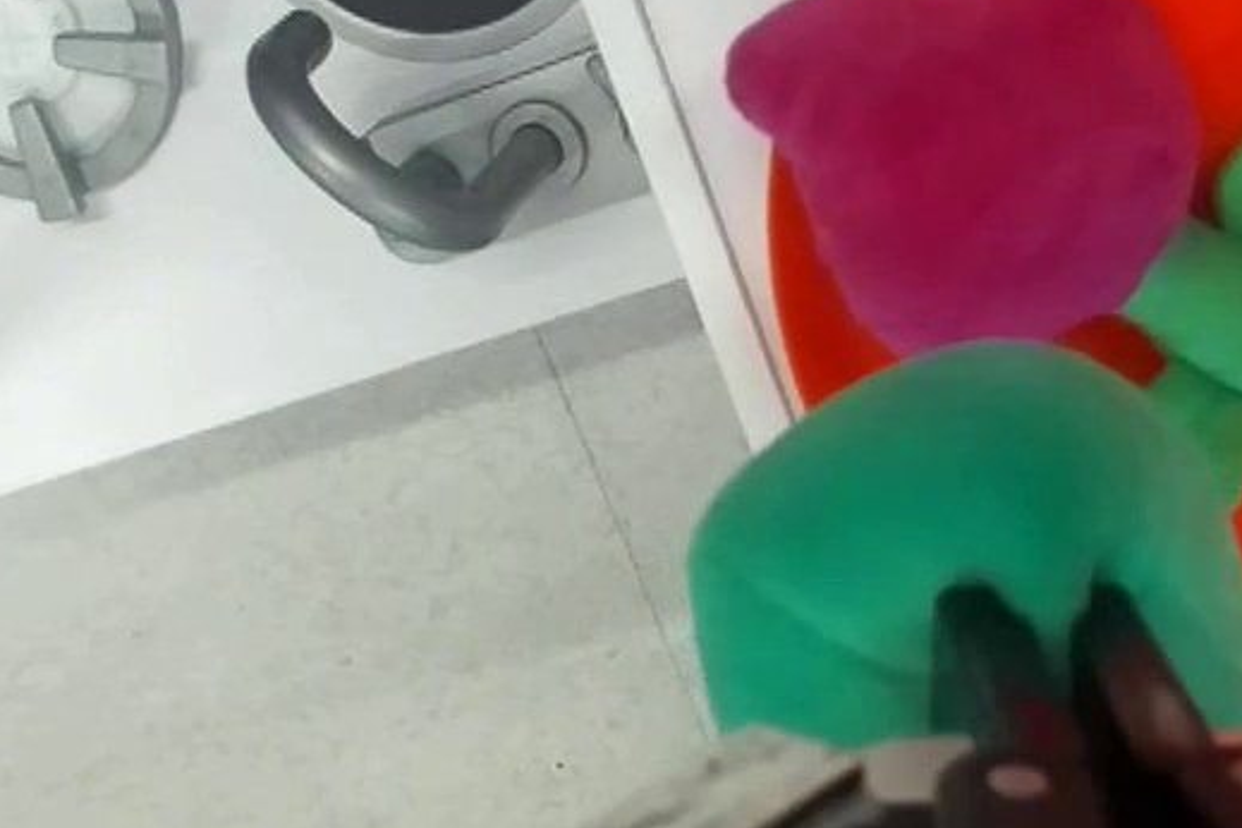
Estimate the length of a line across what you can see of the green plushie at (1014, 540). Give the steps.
Real span ≈ 5.5 cm
Endpoints: (689, 558), (1231, 529)
Span in pixels = √((1231 − 689)² + (558 − 529)²) = 543 px
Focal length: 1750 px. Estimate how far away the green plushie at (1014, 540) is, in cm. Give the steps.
Depth = focal length × real span ÷ span in pixels = 1750 × 5.5 ÷ 543 = 17.7 cm
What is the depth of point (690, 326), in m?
1.174
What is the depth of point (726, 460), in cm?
121.3
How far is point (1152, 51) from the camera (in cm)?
25.5
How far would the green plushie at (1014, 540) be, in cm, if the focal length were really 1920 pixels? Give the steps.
Depth = focal length × real span ÷ span in pixels = 1920 × 5.5 ÷ 543 = 19.4 cm
